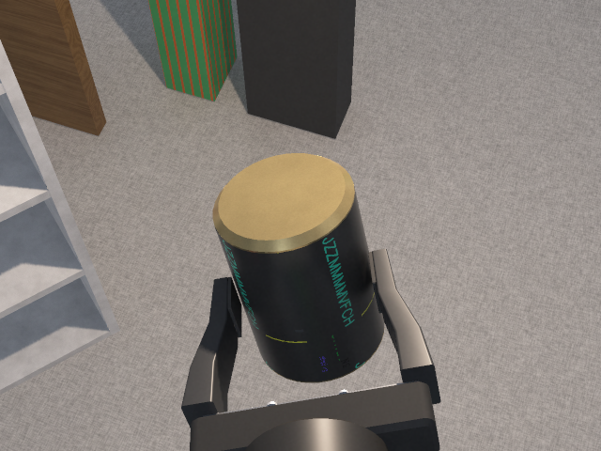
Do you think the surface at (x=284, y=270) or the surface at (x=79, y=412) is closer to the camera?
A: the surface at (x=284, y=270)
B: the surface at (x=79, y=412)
A
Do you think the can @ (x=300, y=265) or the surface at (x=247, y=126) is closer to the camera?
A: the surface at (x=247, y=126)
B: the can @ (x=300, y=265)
B
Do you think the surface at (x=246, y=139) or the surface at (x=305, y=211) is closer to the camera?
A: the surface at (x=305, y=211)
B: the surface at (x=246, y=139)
A
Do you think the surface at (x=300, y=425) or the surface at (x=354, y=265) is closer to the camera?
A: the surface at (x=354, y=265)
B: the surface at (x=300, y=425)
B
